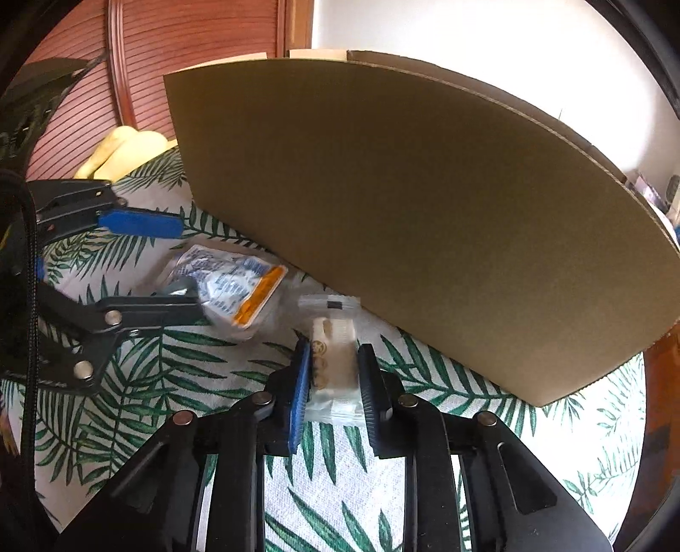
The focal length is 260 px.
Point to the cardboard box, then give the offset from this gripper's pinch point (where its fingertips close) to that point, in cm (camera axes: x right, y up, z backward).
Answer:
(403, 203), offset (2.3, 6.4, 4.3)

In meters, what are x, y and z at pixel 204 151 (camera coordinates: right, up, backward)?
(-0.081, 0.082, -0.136)

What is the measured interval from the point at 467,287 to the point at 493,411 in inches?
3.21

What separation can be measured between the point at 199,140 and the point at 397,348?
17.2 centimetres

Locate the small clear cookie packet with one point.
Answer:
(333, 360)

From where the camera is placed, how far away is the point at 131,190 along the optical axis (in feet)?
0.741

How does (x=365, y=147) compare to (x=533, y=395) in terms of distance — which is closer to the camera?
(x=365, y=147)

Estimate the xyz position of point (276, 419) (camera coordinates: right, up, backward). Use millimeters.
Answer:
(-17, -42, -71)

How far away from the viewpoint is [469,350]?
118 millimetres

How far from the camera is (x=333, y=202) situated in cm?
10.6

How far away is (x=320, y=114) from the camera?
78mm

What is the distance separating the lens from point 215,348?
0.129 meters

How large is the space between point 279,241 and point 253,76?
0.322ft

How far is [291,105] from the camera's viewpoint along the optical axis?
0.080 m

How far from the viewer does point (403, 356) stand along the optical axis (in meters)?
0.134

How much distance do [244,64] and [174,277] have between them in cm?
12.2

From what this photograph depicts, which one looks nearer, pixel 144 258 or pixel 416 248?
pixel 416 248

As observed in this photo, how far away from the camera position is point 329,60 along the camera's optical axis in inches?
2.36
